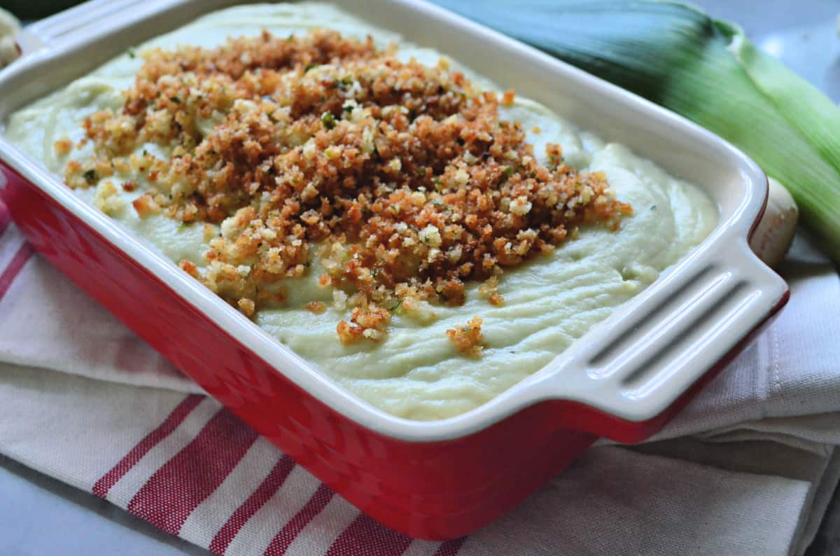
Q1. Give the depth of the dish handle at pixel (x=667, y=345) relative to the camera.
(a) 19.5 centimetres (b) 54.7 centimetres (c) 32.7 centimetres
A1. (c)

